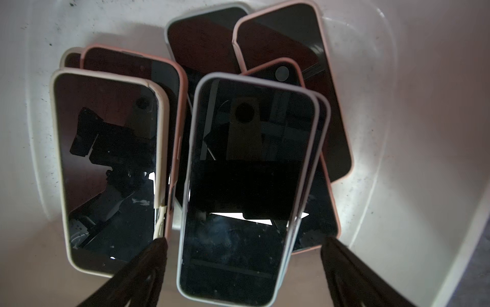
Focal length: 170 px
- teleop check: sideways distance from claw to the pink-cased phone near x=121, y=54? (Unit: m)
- Just about 0.083 m to the left.
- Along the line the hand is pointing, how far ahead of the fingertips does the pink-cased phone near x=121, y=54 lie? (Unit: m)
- 0.069 m more.
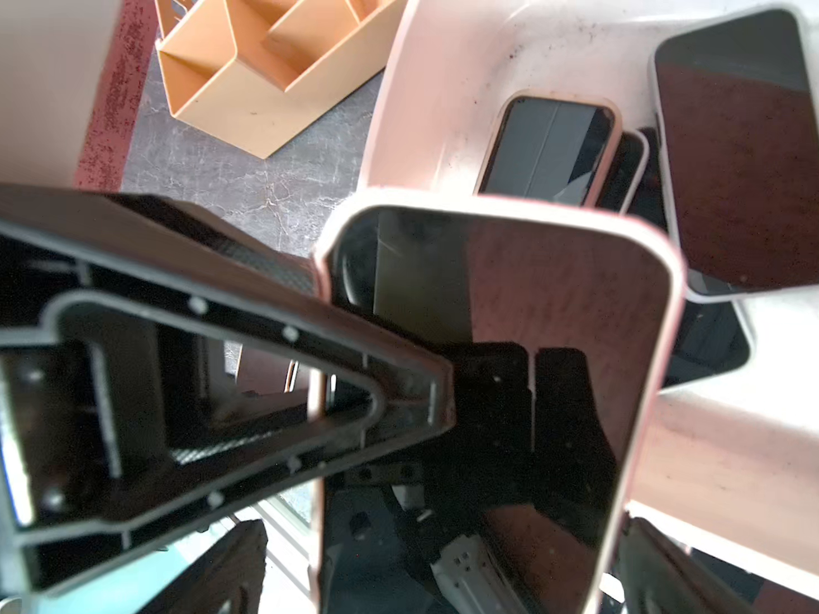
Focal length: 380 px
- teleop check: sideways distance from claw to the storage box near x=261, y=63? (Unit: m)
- Just about 0.141 m to the left.
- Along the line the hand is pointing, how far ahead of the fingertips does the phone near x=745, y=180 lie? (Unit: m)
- 0.158 m more.
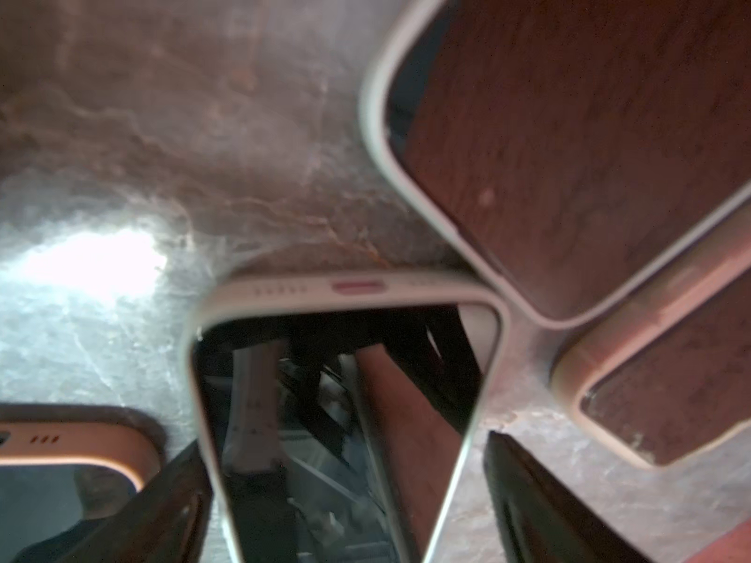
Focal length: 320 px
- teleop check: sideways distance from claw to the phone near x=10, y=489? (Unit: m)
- Just about 0.088 m to the left.
